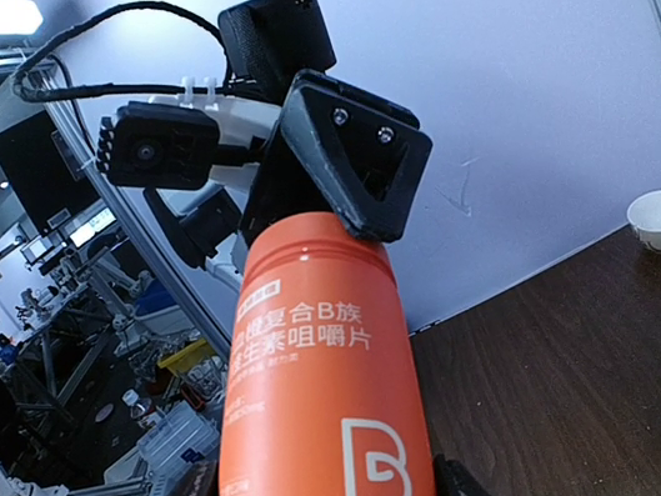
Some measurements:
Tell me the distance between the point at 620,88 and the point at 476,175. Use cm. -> It's about 32.3 cm.
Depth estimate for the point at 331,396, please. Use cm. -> It's roughly 8.5 cm from the lens.
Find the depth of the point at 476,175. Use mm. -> 660 mm.
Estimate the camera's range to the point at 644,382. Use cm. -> It's about 38.6 cm away.
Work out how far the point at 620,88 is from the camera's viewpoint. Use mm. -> It's about 588 mm away.
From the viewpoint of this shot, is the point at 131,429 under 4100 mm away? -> Yes.
